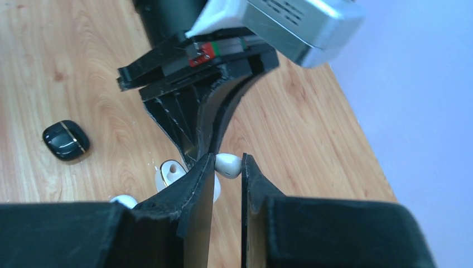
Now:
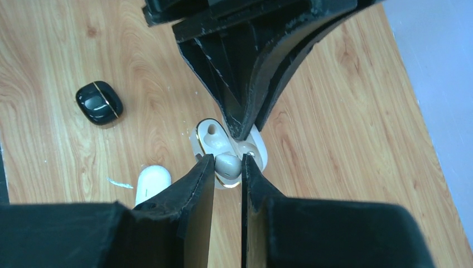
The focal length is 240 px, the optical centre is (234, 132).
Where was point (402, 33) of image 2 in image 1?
[337, 66]
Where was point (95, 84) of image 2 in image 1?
[62, 123]
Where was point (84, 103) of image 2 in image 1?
[51, 141]
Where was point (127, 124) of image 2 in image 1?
[94, 159]
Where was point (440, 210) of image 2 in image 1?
hidden
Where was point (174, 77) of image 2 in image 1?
[139, 113]
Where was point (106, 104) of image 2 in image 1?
[73, 141]
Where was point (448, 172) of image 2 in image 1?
[391, 180]
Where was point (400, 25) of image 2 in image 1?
[334, 59]
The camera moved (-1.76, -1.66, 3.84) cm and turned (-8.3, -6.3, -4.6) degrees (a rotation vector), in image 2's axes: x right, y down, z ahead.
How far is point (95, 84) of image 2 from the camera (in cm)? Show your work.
Same point in image 1: (62, 123)
Lens distortion: small
Without the rotation = (62, 123) rotated by (8.3, 6.3, 4.6) degrees = (99, 77)
Parallax in y = 77 - 84 = -7 px, too small to triangulate
Depth by eye ≈ 29.4 cm
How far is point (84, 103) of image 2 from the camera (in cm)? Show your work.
Same point in image 1: (51, 141)
Lens distortion: small
Without the rotation = (51, 141) rotated by (8.3, 6.3, 4.6) degrees = (89, 94)
Parallax in y = 94 - 103 = -9 px, too small to triangulate
Depth by eye ≈ 28.5 cm
